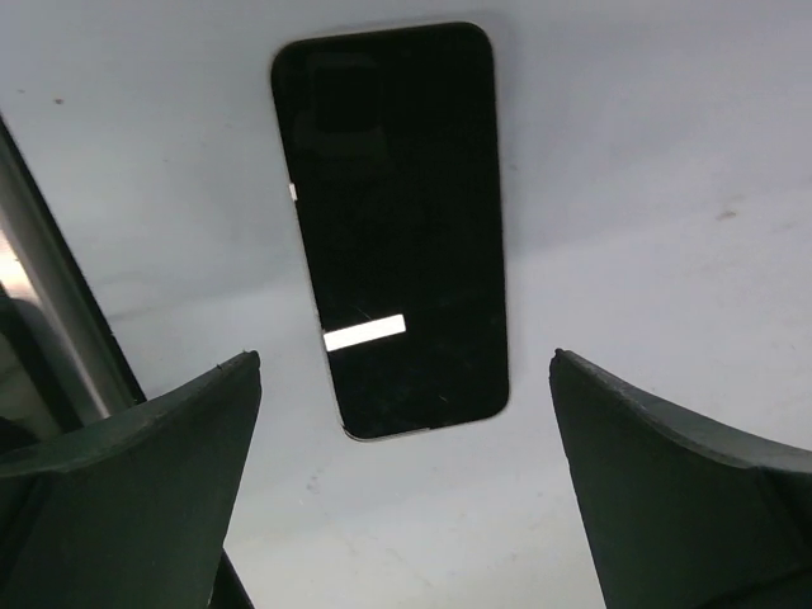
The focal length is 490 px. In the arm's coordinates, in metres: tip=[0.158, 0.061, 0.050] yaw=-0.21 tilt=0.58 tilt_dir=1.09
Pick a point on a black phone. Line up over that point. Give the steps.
Black phone: pixel (396, 229)
Where the gripper would land: (382, 316)
Error right in the picture ≈ 0.005 m
Error up in the picture ≈ 0.033 m
Picture right, in the arm's axes = (cos(yaw), sin(yaw)) = (cos(-0.21), sin(-0.21)) = (0.978, -0.208)
Picture up, in the arm's axes = (-sin(yaw), cos(yaw)) = (0.208, 0.978)
Move = error right · picture right + error up · picture up = 0.005 · (0.978, -0.208) + 0.033 · (0.208, 0.978) = (0.012, 0.031) m
Goal = tip + move = (0.158, 0.061) + (0.012, 0.031) = (0.170, 0.092) m
Distance to move = √(0.012² + 0.031²) = 0.033 m
Lined up before moving (within 0.02 m)? 0.033 ≥ 0.02, so no
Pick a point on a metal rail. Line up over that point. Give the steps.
Metal rail: pixel (57, 319)
Where the gripper would land: (382, 316)
Error right in the picture ≈ -0.111 m
Error up in the picture ≈ 0.006 m
Picture right, in the arm's axes = (cos(yaw), sin(yaw)) = (cos(-0.21), sin(-0.21)) = (0.978, -0.208)
Picture up, in the arm's axes = (-sin(yaw), cos(yaw)) = (0.208, 0.978)
Move = error right · picture right + error up · picture up = -0.111 · (0.978, -0.208) + 0.006 · (0.208, 0.978) = (-0.107, 0.029) m
Goal = tip + move = (0.158, 0.061) + (-0.107, 0.029) = (0.051, 0.090) m
Distance to move = √((-0.107)² + 0.029²) = 0.111 m
Lined up before moving (within 0.02 m)? 0.111 ≥ 0.02, so no
